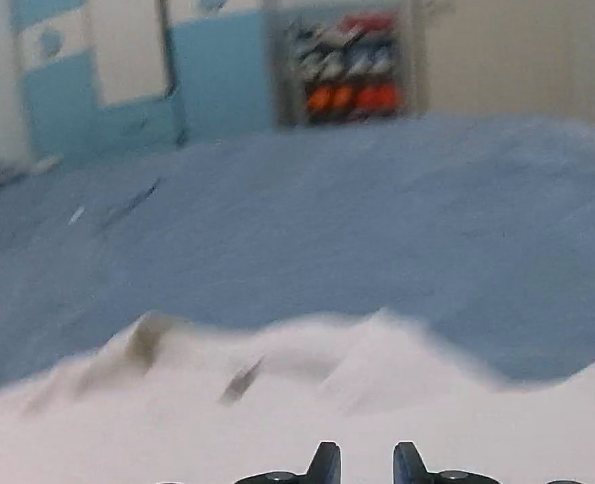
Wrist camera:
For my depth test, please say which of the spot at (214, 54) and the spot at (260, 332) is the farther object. the spot at (214, 54)
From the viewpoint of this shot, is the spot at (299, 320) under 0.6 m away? yes
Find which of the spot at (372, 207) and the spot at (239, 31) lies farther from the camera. the spot at (239, 31)
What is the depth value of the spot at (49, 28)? 2.01 m
